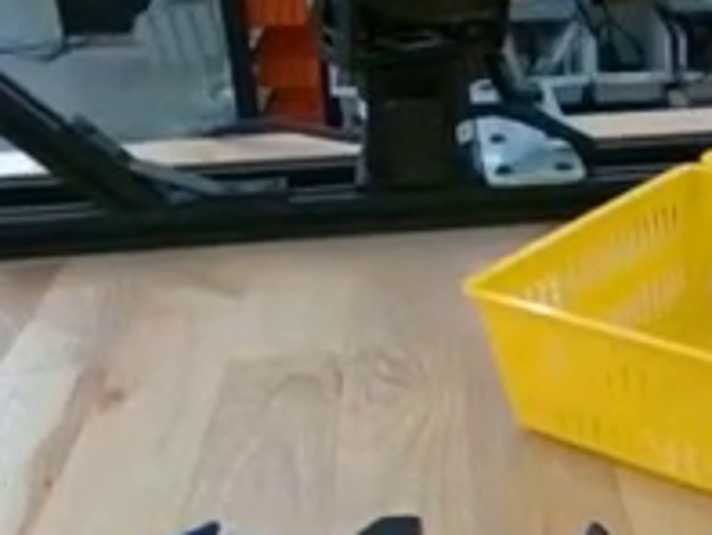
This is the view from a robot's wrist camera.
Question: distance from camera to pixel <565, 247>? A rough figure will do. Say it as you would aloud.
Answer: Forty-two centimetres.

Question: Could you tell me how far apart pixel <70, 359> and pixel <399, 178> really are? A rough figure will do. Say it as you would aloud.
Answer: Nineteen centimetres.

Question: Which is nearer to us in this shot, pixel <637, 352> or pixel <655, 19>?
Answer: Pixel <637, 352>.

Question: Check whether pixel <399, 178> lies at a greater depth than pixel <84, 27>. Write 1 for yes and 0 for no.
Answer: 0

Question: What's the distance to pixel <70, 359> from the camera position? A rough figure will do. Say it as you would aloud.
Answer: Fifty centimetres.

Question: Report the depth value at pixel <63, 63>. A rough figure will do. Say it as you would aloud.
Answer: Three hundred seventy-three centimetres.

